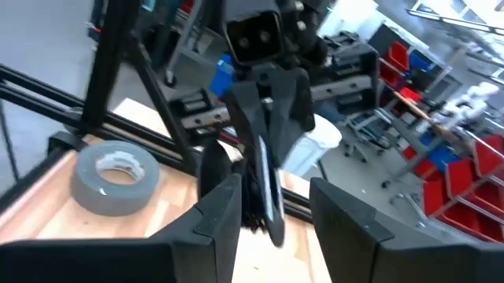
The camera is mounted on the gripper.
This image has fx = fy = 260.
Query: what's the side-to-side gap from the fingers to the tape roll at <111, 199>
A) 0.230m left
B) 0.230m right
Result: A) 0.230m left
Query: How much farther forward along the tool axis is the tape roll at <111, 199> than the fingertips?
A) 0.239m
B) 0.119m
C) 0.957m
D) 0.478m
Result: A) 0.239m
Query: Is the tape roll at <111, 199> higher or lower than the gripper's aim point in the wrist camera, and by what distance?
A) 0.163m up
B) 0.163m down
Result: B) 0.163m down
